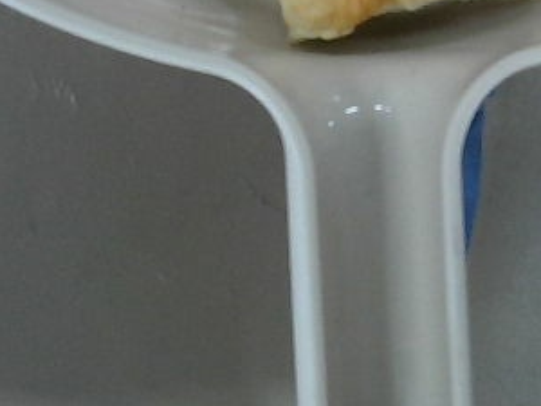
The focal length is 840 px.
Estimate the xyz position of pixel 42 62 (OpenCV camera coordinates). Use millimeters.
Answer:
(-53, -33, 202)

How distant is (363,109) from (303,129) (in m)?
0.012

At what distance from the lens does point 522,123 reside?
211 millimetres

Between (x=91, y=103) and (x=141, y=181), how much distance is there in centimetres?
2.2

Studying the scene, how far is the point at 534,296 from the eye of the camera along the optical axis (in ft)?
0.712

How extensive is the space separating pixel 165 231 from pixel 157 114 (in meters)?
0.029

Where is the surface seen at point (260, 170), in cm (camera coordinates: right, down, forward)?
(-0.2, -0.8, 20.8)

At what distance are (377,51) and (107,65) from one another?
7.2cm

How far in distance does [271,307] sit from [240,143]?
0.042 m

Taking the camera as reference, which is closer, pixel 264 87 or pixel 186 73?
pixel 264 87

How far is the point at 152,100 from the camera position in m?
0.204

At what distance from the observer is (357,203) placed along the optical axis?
0.148 metres

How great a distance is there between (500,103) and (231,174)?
70 mm

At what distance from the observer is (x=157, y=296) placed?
8.27 inches

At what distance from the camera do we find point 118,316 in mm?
210

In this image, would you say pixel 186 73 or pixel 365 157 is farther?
pixel 186 73

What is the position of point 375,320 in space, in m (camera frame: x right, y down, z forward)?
(0.019, 0.021, 0.146)

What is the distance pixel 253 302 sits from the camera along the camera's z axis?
0.695ft

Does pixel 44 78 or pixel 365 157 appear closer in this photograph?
pixel 365 157

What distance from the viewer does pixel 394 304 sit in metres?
0.147

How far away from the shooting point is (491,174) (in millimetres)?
212
